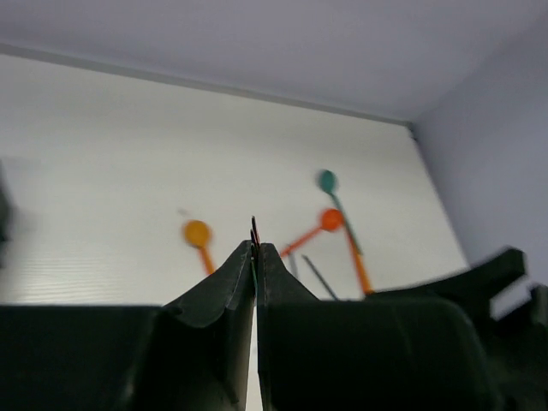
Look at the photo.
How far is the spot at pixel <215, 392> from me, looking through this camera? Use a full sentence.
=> The spot at pixel <215, 392> lies at roughly 0.060 m from the camera.
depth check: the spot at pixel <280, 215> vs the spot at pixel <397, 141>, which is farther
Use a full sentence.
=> Of the two, the spot at pixel <280, 215> and the spot at pixel <397, 141>, the farther is the spot at pixel <397, 141>.
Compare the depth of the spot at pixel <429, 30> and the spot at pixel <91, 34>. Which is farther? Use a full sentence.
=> Depth comparison of the spot at pixel <429, 30> and the spot at pixel <91, 34>: the farther is the spot at pixel <429, 30>.
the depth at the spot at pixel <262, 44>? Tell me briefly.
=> The spot at pixel <262, 44> sits 0.602 m from the camera.
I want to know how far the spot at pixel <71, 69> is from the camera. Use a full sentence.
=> From the viewpoint of this photo, the spot at pixel <71, 69> is 0.534 m away.
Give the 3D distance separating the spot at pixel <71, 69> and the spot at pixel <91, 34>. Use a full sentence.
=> Between the spot at pixel <71, 69> and the spot at pixel <91, 34>, the distance is 0.064 m.
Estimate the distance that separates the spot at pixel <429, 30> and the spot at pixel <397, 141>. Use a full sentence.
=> The spot at pixel <397, 141> lies at a distance from the spot at pixel <429, 30> of about 0.266 m.
